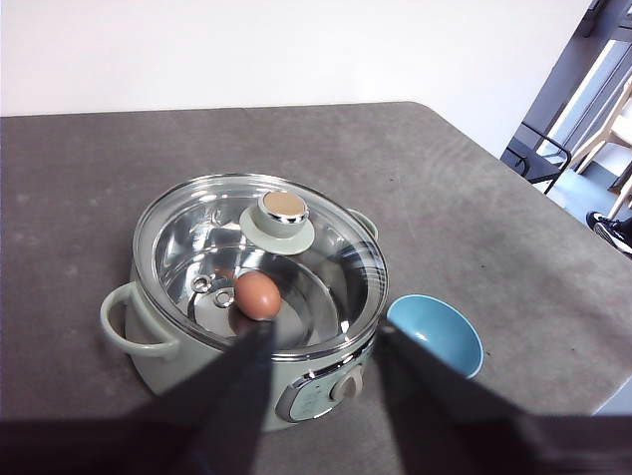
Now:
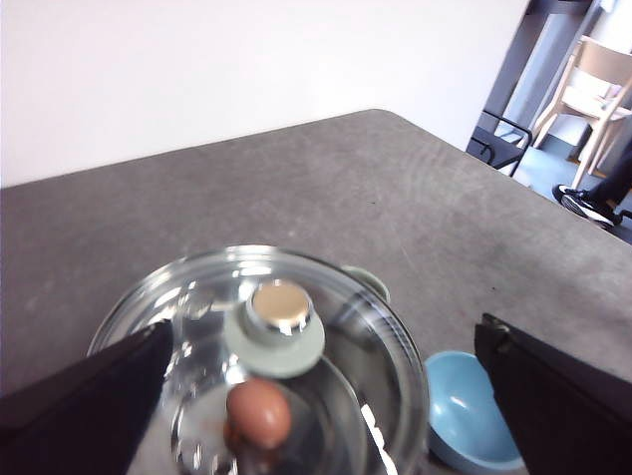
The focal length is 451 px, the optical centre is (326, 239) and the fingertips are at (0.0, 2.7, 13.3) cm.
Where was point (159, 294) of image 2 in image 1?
[201, 195]
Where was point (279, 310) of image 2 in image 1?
[283, 208]
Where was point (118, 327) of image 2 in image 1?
[167, 207]
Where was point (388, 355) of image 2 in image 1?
[362, 269]
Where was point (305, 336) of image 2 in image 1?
[298, 233]
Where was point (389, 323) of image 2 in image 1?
[368, 246]
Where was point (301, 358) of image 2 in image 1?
[293, 247]
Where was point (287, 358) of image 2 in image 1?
[282, 244]
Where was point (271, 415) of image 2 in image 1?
[266, 298]
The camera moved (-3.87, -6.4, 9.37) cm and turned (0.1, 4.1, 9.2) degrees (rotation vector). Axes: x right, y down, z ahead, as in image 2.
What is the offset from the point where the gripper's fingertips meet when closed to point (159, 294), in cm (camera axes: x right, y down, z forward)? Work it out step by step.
In image 1: (201, 195)
Lens distortion: small
Without the rotation = (201, 195) rotated by (-0.1, -4.1, -9.2) degrees = (160, 218)
Parallax in y = 218 - 294 = -76 px
Pixels from centre = 218 - 239 = -21 px
Depth = (focal length × move down - pixels from centre × move ahead) / parallax = (451 × (-6.4) - (-21) × 9.37) / (-76) = (-2886.4 - (-196.77)) / (-76) = -2689.63 / (-76) = 35.4 cm
Right of the camera = (x - centre x) × depth / focal length = (159 - 326) × 35.4 / 451 = -13.1 cm
Down from the camera = (y - centre y) × depth / focal length = (294 - 239) × 35.4 / 451 = 4.3 cm
Offset = (right, down, depth) - fingertips = (-13.1, 4.3, 35.4) - (0.0, 2.7, 13.3) = (-13.1, 1.6, 22.1) cm
Is that point where the fingertips would close? no
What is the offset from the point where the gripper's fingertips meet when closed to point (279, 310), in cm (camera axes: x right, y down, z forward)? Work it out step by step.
In image 1: (283, 208)
Lens distortion: small
Without the rotation = (283, 208) rotated by (-0.1, -4.1, -9.2) degrees = (246, 218)
Parallax in y = 218 - 310 = -92 px
Pixels from centre = 218 - 239 = -21 px
Depth = (focal length × move down - pixels from centre × move ahead) / parallax = (451 × (-6.4) - (-21) × 9.37) / (-92) = (-2886.4 - (-196.77)) / (-92) = -2689.63 / (-92) = 29.2 cm
Right of the camera = (x - centre x) × depth / focal length = (279 - 326) × 29.2 / 451 = -3.0 cm
Down from the camera = (y - centre y) × depth / focal length = (310 - 239) × 29.2 / 451 = 4.6 cm
Offset = (right, down, depth) - fingertips = (-3.0, 4.6, 29.2) - (0.0, 2.7, 13.3) = (-3.0, 1.9, 15.9) cm
Is that point where the fingertips would close? no
